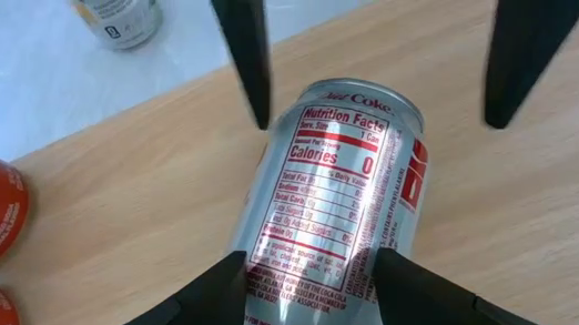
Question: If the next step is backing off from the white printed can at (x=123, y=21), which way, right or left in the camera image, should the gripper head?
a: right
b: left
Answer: a

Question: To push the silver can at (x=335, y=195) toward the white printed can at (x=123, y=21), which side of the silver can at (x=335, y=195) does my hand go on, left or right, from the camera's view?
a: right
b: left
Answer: a

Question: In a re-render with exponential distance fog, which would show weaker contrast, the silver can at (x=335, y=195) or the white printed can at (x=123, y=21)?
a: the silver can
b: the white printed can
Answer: b

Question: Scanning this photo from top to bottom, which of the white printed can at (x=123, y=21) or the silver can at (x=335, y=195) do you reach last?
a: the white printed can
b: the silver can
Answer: b

